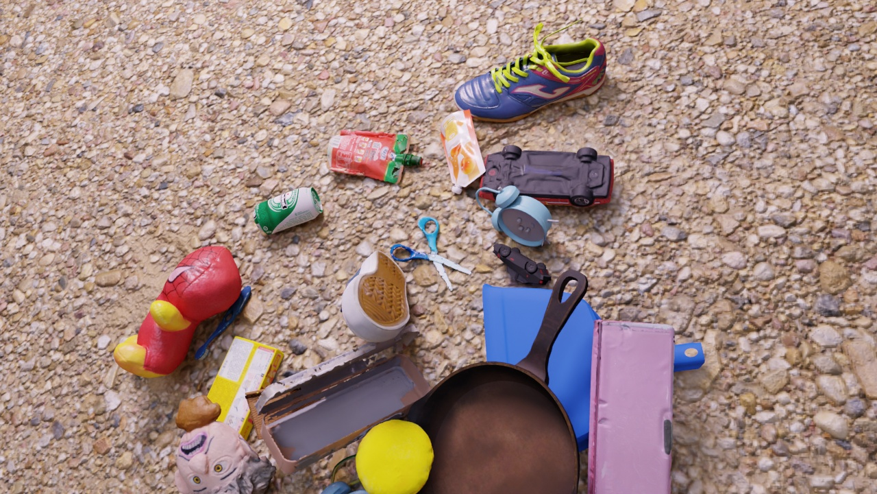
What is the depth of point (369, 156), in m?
0.991
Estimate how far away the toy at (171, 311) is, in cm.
92.4
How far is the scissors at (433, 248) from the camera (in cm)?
92.4
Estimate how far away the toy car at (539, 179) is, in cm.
90.9
